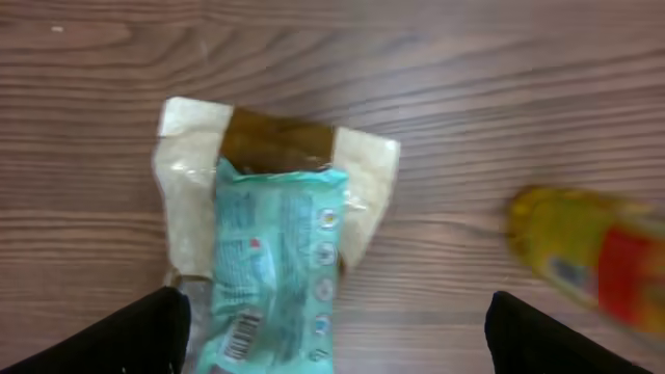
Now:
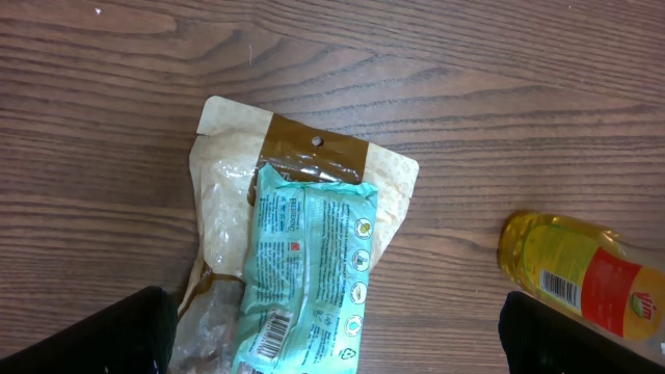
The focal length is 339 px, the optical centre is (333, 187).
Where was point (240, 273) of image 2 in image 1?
[209, 273]
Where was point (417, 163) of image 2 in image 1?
[397, 143]
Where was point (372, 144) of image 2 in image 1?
[342, 128]
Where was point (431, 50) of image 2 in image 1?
[399, 16]
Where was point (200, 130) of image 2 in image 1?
[162, 132]
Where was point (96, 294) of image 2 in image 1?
[90, 300]
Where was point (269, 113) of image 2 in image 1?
[229, 108]
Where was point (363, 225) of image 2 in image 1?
[326, 216]
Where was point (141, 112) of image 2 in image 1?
[109, 122]
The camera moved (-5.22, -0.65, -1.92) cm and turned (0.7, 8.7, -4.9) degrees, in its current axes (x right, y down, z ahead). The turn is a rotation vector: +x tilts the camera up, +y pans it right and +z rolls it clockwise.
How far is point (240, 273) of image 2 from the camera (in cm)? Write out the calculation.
In image 1: (209, 273)
Lens distortion: small
Corrected for the turn = (209, 273) rotated by (-0.7, -8.7, 4.9) degrees = (138, 270)
Parallax in x = 138 − 240 = -102 px
Pixels from centre = 138 − 333 = -195 px
Depth = (focal length × move right − pixels from centre × move ahead) / parallax = (339 × (-5.22) − (-195) × (-1.92)) / (-102) = (-1769.58 − 374.4) / (-102) = -2143.98 / (-102) = 21.0 cm
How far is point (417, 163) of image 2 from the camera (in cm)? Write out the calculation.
In image 1: (397, 143)
Lens distortion: small
Corrected for the turn = (397, 143) rotated by (-0.7, -8.7, 4.9) degrees = (348, 151)
Parallax in x = 348 − 417 = -69 px
Pixels from centre = 348 − 333 = 15 px
Depth = (focal length × move right − pixels from centre × move ahead) / parallax = (339 × (-5.22) − 15 × (-1.92)) / (-69) = (-1769.58 − (-28.8)) / (-69) = -1740.78 / (-69) = 25.2 cm
